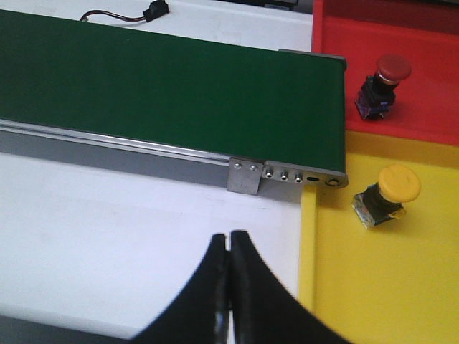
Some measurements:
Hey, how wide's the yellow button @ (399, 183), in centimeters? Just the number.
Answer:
4
